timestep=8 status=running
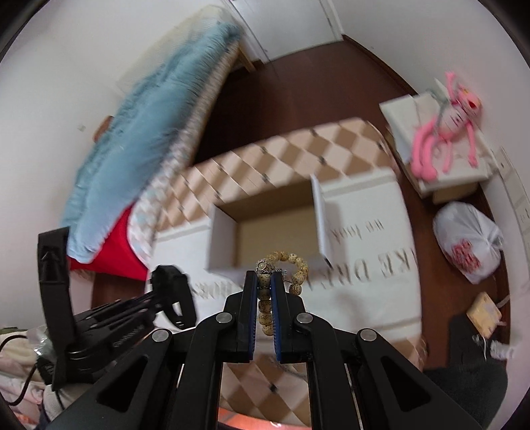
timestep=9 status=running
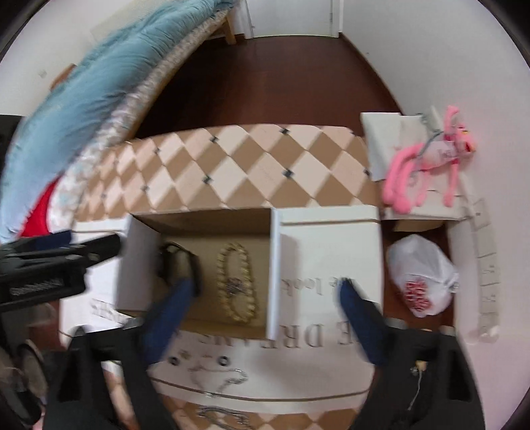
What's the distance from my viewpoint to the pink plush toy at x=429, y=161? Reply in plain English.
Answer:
The camera is separated from the pink plush toy at x=429, y=161 by 19.6in.
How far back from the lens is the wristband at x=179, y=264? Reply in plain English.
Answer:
The scene depth at the wristband at x=179, y=264 is 9.9in.
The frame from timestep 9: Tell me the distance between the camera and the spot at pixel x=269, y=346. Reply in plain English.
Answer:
Measured from the camera, the spot at pixel x=269, y=346 is 8.0in away.
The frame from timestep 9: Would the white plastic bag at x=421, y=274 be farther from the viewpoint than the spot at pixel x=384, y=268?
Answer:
No
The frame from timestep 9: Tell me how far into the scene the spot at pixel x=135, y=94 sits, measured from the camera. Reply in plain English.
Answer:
Looking through the camera, the spot at pixel x=135, y=94 is about 19.5in away.
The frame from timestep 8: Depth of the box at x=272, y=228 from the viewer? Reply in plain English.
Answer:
The box at x=272, y=228 has a depth from the camera of 14.1in.
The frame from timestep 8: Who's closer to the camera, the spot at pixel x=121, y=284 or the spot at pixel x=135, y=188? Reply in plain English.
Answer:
Weighing the spot at pixel x=121, y=284 against the spot at pixel x=135, y=188 for camera distance, the nearer is the spot at pixel x=135, y=188.
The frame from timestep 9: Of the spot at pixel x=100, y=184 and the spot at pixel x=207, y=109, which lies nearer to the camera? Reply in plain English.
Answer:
For the spot at pixel x=100, y=184 versus the spot at pixel x=207, y=109, closer to the camera is the spot at pixel x=100, y=184.
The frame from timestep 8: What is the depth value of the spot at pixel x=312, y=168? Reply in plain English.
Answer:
The distance between the camera and the spot at pixel x=312, y=168 comes out to 15.0in.
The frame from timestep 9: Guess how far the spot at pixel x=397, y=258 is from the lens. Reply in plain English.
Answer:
Relative to the camera, the spot at pixel x=397, y=258 sits at a depth of 21.9in.
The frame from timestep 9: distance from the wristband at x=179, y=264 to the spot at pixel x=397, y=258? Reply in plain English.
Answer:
The wristband at x=179, y=264 and the spot at pixel x=397, y=258 sit about 24.4in from each other.
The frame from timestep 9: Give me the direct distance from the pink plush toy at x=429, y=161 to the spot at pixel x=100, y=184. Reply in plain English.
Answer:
The real-world distance between the pink plush toy at x=429, y=161 and the spot at pixel x=100, y=184 is approximately 35.8in.
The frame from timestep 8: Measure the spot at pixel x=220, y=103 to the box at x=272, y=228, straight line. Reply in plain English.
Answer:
The estimated distance from the box at x=272, y=228 to the spot at pixel x=220, y=103 is 71.0in.
